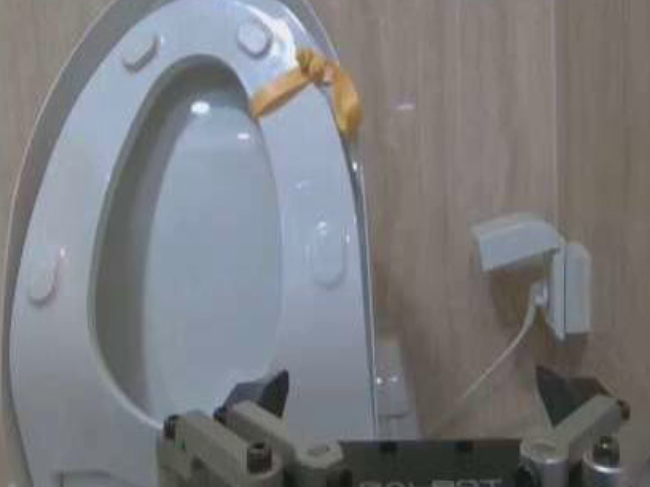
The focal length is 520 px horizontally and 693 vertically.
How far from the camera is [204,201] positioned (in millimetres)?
607

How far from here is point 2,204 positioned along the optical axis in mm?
903

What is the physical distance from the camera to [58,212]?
0.579 m

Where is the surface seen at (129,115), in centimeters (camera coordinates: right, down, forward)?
(-20.8, -10.5, 58.6)

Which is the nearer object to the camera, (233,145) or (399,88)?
(233,145)

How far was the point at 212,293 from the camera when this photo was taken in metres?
0.599

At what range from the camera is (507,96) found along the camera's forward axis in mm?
757

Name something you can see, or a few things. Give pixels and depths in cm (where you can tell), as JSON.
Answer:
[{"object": "lid", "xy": [96, 45], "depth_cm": 62.1}, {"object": "band", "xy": [344, 101]}]

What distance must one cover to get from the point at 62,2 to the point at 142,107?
41.4 centimetres

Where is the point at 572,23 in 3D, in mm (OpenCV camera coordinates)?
(357, -240, 696)

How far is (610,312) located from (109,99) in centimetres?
60.6

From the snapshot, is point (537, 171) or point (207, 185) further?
point (537, 171)

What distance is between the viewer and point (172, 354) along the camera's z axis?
1.957ft

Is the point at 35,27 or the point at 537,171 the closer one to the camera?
the point at 537,171

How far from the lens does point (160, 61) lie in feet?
1.930

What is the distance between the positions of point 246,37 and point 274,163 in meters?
0.117

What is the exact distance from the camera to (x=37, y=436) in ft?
1.894

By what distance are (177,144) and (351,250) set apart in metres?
0.257
